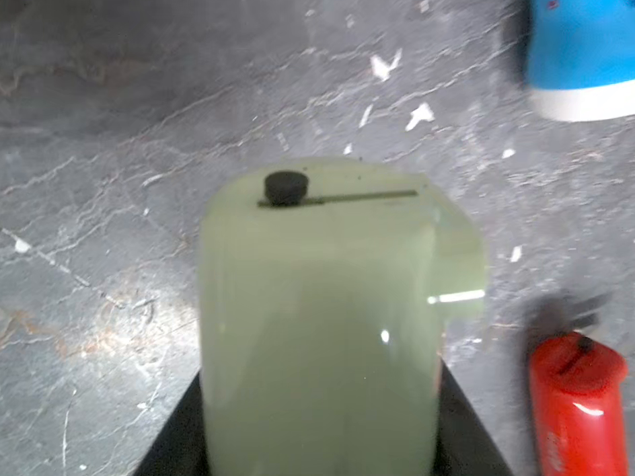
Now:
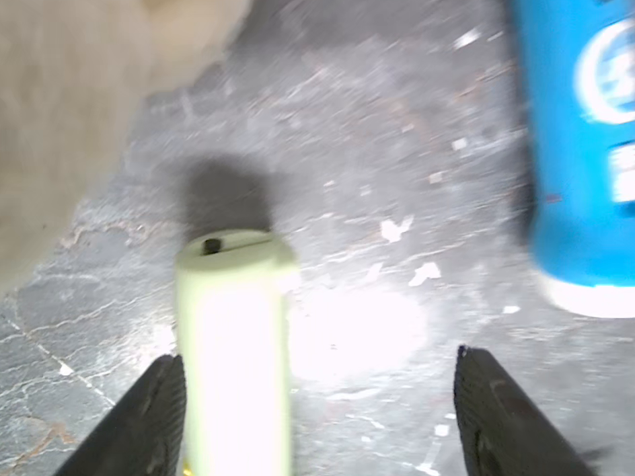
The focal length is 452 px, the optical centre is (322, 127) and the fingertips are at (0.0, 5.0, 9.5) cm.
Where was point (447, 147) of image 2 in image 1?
out of view
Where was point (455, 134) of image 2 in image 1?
out of view
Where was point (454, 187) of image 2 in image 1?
[444, 16]
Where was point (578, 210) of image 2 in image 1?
[582, 3]
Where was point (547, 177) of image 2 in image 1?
out of view
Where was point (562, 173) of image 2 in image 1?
out of view
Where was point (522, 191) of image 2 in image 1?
[515, 20]
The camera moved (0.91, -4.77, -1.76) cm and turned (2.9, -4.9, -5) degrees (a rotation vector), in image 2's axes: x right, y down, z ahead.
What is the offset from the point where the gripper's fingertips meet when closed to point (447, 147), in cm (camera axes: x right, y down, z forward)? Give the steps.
Match in image 1: out of view, so can't triangulate
Estimated depth ~ 17.7 cm
Right of the camera = (x - centre x) * depth / focal length = (447 - 322) * 17.7 / 452 = 4.9 cm
Down from the camera = (y - centre y) * depth / focal length = (147 - 127) * 17.7 / 452 = 0.8 cm
From the fingertips = (right, down, depth) - fingertips = (4.9, 0.8, 17.7) - (0.0, 5.0, 9.5) = (4.9, -4.2, 8.2) cm
Between the fingers? no
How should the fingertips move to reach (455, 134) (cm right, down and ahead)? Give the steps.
Match in image 1: out of view, so can't triangulate
Estimated depth ~ 17.7 cm
Right of the camera = (x - centre x) * depth / focal length = (455 - 322) * 17.7 / 452 = 5.2 cm
Down from the camera = (y - centre y) * depth / focal length = (134 - 127) * 17.7 / 452 = 0.3 cm
From the fingertips = (right, down, depth) - fingertips = (5.2, 0.3, 17.7) - (0.0, 5.0, 9.5) = (5.2, -4.7, 8.2) cm
Between the fingers? no
